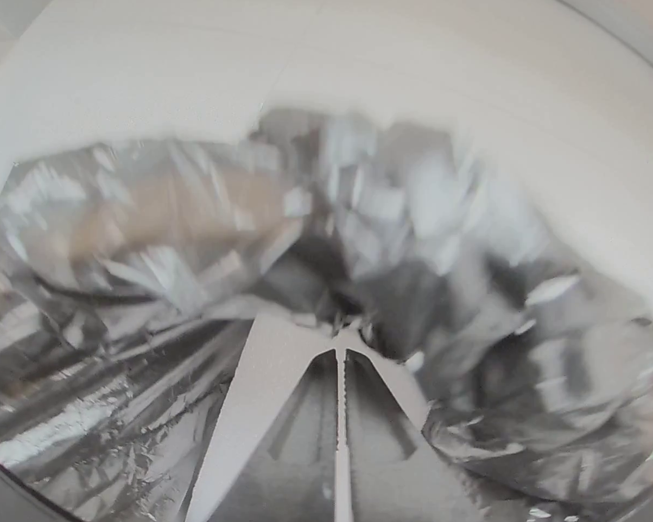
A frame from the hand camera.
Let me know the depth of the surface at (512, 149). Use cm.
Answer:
31 cm
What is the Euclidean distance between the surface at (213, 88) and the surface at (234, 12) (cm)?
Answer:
17 cm
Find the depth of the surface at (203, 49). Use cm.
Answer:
32 cm
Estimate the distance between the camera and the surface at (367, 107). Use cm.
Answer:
31 cm
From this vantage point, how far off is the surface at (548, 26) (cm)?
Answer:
34 cm
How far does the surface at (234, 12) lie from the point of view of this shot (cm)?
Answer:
33 cm
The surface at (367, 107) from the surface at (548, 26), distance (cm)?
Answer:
47 cm
